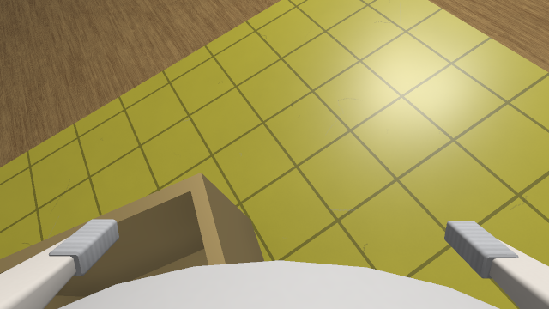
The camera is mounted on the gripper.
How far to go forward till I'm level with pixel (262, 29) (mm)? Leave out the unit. 229
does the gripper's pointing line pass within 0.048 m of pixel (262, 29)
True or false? false
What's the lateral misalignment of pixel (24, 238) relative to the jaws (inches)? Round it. left 8
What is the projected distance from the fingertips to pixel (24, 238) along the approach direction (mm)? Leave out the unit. 120
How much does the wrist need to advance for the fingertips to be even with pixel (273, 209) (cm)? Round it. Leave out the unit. 10
